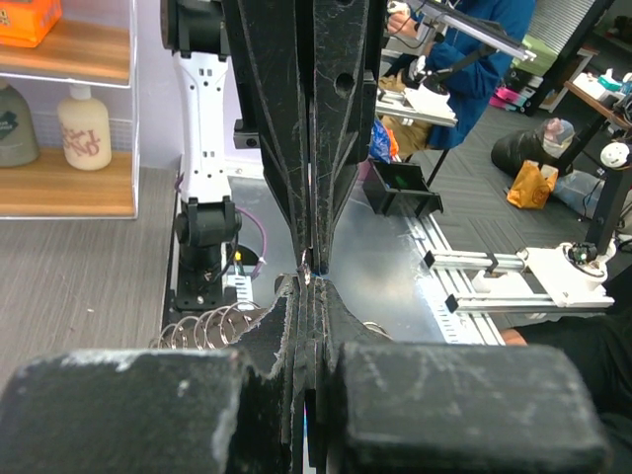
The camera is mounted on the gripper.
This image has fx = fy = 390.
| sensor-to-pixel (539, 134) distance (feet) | 9.7 |
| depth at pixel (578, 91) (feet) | 8.2 |
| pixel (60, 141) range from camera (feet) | 2.4 |
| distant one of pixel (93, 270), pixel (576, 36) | pixel (576, 36) |
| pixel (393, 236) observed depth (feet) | 2.8 |
